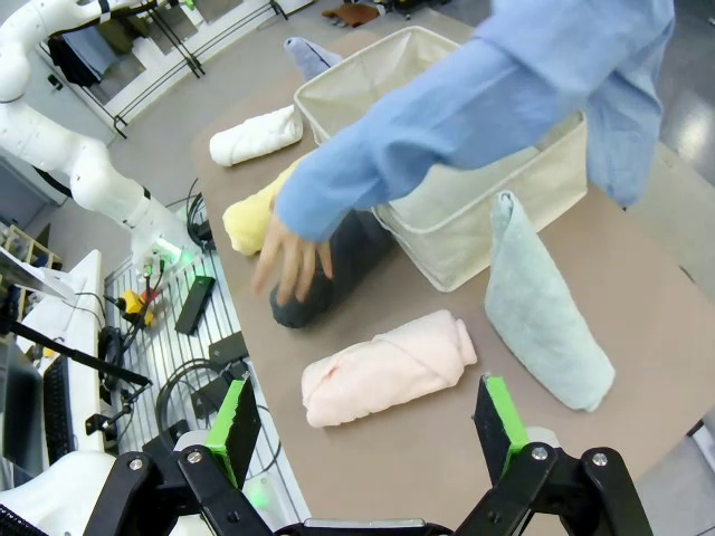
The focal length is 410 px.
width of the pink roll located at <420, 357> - 0.082 metres
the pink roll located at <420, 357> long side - 0.212 metres
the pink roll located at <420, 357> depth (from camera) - 0.444 metres
